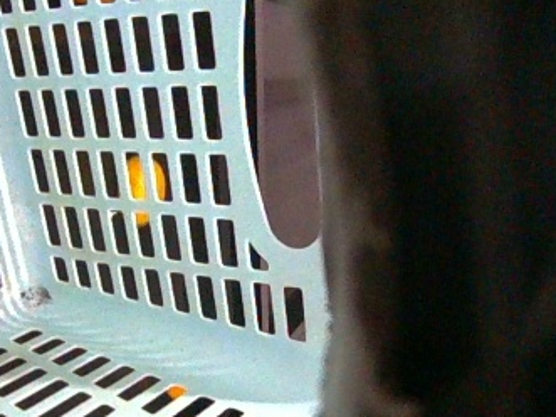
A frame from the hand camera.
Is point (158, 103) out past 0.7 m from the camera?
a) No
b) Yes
a)
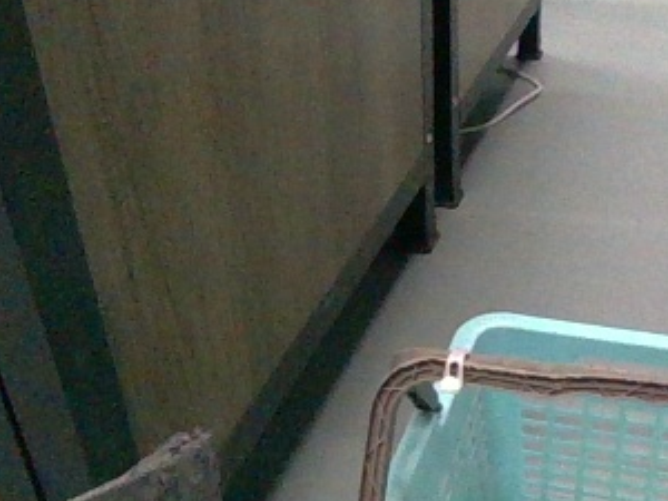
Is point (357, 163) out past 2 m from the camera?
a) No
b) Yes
a)
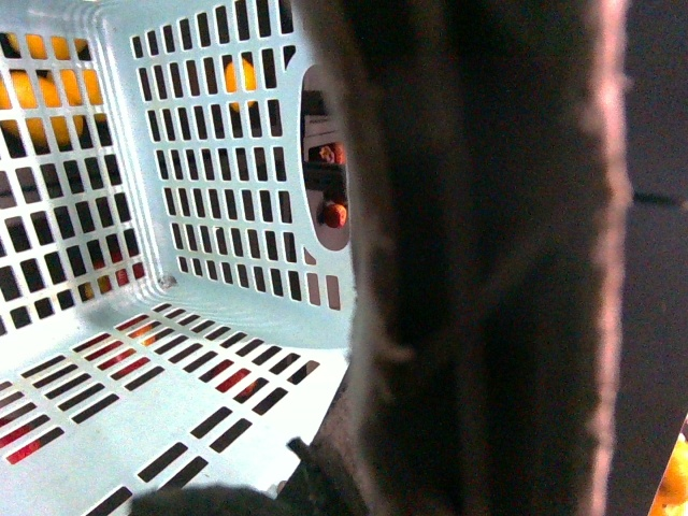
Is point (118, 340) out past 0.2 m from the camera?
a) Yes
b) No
a)
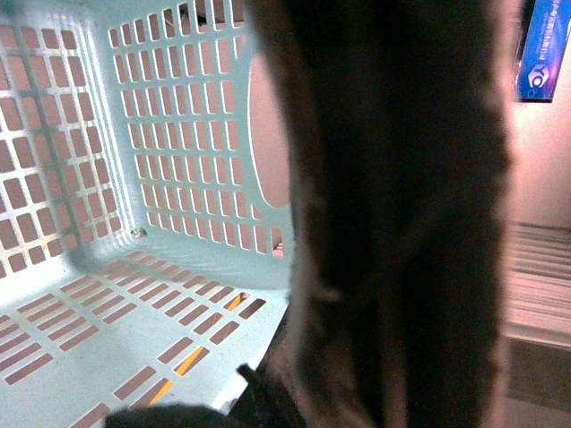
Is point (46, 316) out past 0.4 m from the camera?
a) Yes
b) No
b)
